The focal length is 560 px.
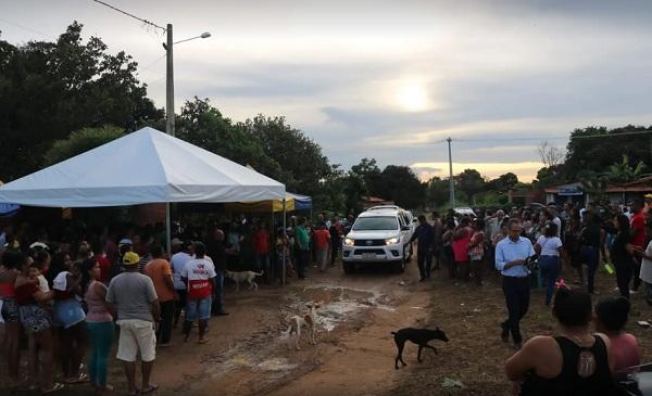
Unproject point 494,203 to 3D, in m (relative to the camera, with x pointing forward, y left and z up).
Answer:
(63.81, -19.31, -0.62)

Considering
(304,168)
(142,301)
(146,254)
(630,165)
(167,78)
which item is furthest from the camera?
(630,165)

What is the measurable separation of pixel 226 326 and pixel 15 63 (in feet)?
85.9

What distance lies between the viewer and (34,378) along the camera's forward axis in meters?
6.94

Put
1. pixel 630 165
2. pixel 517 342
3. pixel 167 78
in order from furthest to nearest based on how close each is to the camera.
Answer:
1. pixel 630 165
2. pixel 167 78
3. pixel 517 342

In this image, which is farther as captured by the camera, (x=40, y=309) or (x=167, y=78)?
(x=167, y=78)

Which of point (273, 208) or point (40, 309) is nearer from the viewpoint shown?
point (40, 309)

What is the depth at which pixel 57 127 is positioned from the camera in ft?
96.2

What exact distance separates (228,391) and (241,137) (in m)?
19.7

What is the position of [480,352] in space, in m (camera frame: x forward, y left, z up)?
(8.06, -2.24, -2.23)

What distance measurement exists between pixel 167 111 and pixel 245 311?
30.2 ft

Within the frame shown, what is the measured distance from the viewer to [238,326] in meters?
10.1

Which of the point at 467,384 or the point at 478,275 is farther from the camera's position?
the point at 478,275

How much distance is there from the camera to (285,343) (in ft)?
29.5

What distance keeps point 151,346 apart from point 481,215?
1489cm

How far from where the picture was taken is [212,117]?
25219mm

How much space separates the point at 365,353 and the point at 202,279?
2.75 metres

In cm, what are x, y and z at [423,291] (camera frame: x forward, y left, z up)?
(1391, -242, -233)

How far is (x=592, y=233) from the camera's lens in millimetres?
11312

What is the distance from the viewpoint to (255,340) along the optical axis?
30.2 ft

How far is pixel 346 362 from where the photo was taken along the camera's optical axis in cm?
786

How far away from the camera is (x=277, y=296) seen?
1300 centimetres

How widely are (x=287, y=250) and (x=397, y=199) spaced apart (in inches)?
1879
